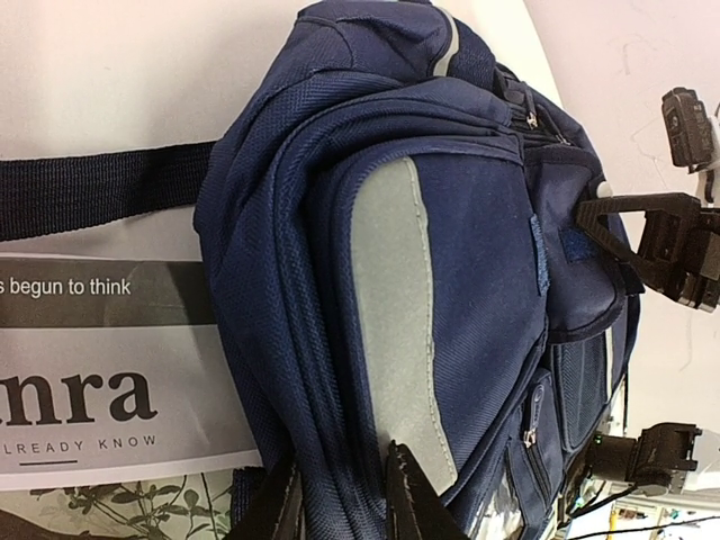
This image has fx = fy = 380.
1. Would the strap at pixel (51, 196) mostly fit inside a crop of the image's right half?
no
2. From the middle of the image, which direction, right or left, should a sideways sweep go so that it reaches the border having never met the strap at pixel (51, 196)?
right
